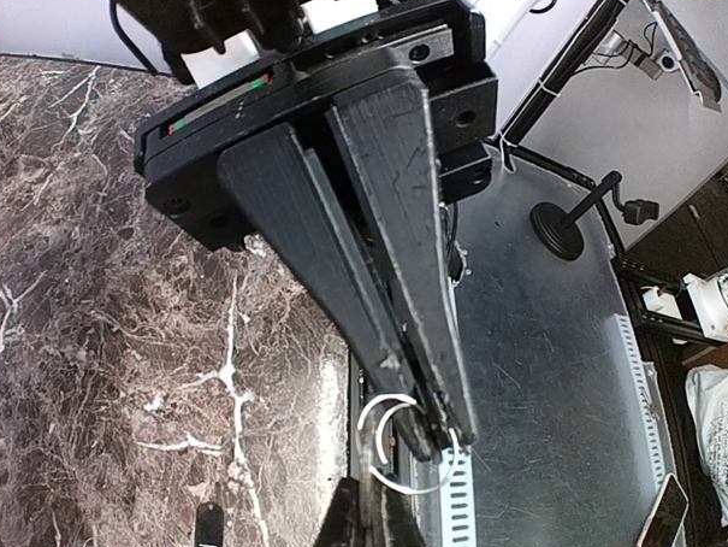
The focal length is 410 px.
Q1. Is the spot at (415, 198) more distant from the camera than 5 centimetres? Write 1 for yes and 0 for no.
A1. 1

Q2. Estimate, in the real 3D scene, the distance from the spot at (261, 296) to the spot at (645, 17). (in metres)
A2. 0.738 metres

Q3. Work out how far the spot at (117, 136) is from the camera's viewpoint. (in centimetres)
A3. 42.6 centimetres

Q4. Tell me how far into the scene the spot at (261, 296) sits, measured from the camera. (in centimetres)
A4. 39.2 centimetres

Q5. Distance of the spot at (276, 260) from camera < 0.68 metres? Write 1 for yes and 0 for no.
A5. 1

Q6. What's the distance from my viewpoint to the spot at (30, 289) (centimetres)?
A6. 29.9 centimetres

